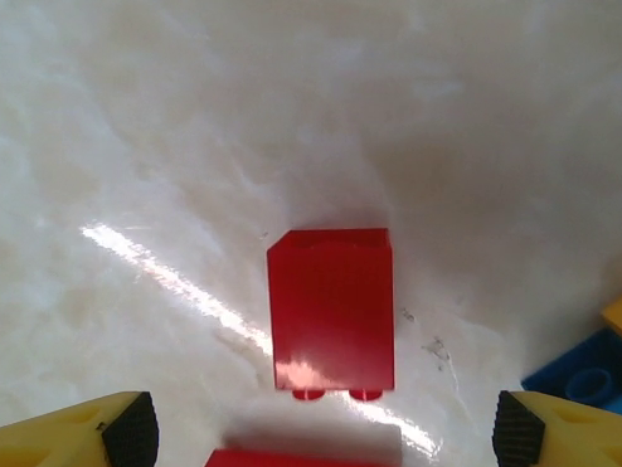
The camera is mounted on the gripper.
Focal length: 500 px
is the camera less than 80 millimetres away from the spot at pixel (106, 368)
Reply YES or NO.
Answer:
NO
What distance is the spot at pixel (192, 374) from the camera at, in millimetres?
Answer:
approximately 168 millimetres
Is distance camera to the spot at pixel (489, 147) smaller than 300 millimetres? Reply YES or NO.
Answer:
YES
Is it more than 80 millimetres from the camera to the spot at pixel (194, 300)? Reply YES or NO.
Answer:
YES
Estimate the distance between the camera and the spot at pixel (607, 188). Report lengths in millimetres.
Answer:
approximately 141 millimetres
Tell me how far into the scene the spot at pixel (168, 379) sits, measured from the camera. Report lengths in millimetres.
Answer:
approximately 170 millimetres
